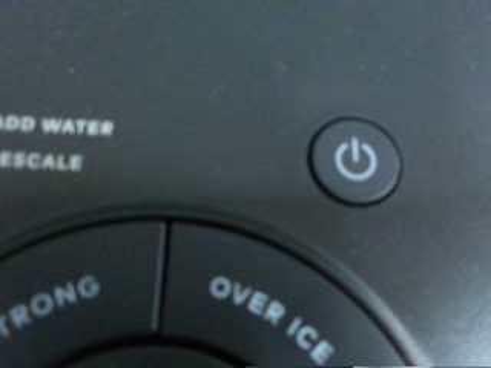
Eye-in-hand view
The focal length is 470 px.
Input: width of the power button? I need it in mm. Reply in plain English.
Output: Around 12 mm, I'd say.
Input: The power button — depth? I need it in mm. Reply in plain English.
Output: The power button sits about 62 mm away.
